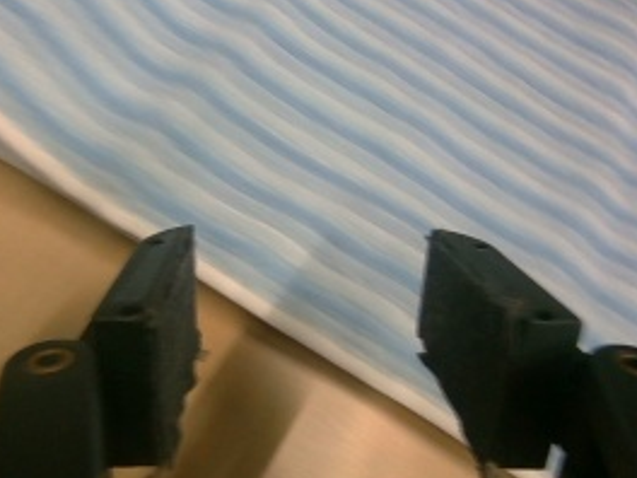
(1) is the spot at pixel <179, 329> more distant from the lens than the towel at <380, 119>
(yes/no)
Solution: no
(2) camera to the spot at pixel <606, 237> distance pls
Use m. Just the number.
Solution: 0.200
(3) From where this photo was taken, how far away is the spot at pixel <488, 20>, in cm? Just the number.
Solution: 23.7
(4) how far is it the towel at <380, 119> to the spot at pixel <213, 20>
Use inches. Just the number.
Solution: 2.7
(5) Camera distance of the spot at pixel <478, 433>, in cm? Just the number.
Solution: 8.3
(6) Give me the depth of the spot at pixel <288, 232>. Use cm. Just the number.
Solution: 15.6
